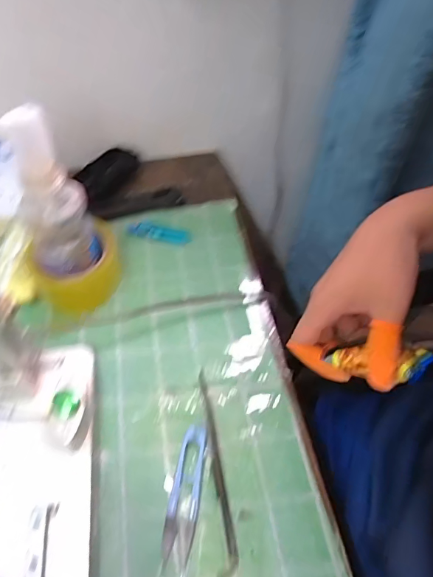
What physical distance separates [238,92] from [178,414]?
436mm

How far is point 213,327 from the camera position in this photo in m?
0.449

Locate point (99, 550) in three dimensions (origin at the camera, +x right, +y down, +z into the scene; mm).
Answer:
(-92, 202, 322)

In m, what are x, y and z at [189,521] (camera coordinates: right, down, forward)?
(-0.024, 0.183, 0.337)

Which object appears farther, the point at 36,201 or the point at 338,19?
the point at 338,19

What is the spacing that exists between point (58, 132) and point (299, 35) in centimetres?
37.8

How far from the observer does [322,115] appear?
56.5 cm

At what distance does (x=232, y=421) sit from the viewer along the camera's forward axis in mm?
386

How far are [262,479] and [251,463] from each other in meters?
0.014

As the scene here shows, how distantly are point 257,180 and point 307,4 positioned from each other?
27.3cm

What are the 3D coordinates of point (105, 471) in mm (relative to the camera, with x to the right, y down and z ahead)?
(-98, 157, 357)

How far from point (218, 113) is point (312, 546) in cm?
53.3

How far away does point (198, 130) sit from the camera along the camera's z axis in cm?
63.8

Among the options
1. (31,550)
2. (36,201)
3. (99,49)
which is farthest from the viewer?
(99,49)

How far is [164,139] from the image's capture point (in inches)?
25.74

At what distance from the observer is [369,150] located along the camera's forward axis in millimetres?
538

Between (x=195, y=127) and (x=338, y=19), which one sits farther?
(x=195, y=127)

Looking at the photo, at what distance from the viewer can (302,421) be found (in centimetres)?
38.9

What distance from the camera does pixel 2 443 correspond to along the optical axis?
0.346 meters

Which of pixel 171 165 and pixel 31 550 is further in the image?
pixel 171 165

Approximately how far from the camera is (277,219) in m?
0.734

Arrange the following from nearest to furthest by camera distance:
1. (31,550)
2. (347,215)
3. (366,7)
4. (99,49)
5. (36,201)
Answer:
(31,550), (36,201), (366,7), (99,49), (347,215)

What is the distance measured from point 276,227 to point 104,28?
15.92 inches
